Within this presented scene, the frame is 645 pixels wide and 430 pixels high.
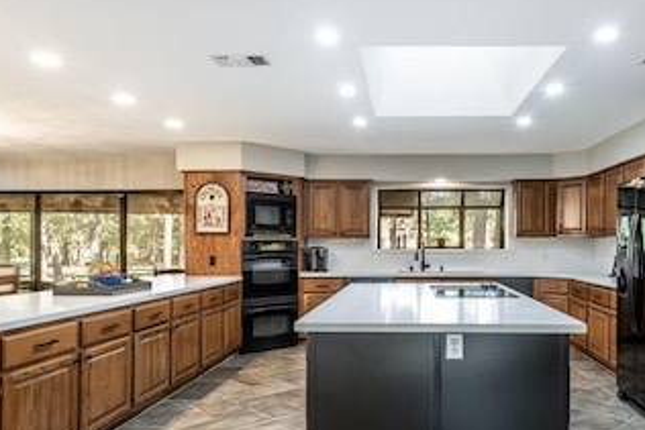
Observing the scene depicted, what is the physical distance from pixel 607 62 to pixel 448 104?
1.61 meters

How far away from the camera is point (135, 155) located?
738 cm

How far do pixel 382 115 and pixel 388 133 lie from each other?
76 centimetres

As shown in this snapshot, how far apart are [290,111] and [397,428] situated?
10.1 feet

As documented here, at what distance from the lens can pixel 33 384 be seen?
274 cm

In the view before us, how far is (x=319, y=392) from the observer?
2366 millimetres

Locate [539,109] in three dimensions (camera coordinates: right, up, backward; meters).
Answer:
(1.91, 0.91, -4.21)

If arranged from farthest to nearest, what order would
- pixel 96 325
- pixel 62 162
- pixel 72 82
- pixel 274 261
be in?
pixel 62 162, pixel 274 261, pixel 72 82, pixel 96 325

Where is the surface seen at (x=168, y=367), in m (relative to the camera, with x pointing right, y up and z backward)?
(-1.17, -1.24, -4.16)

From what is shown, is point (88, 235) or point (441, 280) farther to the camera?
point (88, 235)

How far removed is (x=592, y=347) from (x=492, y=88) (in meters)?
2.84

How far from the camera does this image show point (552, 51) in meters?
3.15

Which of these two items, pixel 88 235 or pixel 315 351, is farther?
pixel 88 235

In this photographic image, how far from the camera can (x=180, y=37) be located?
10.4ft

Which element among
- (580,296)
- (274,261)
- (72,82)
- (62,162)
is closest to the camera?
(72,82)

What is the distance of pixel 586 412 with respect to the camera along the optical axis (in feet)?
10.8

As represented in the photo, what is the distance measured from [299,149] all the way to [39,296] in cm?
340

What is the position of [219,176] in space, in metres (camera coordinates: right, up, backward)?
(-1.08, 0.40, -5.95)

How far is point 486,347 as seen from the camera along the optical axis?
7.37ft

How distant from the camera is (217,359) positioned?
16.9 ft

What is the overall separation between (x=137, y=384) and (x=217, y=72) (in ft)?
7.37

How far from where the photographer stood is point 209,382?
4587 mm

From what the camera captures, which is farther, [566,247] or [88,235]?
[88,235]
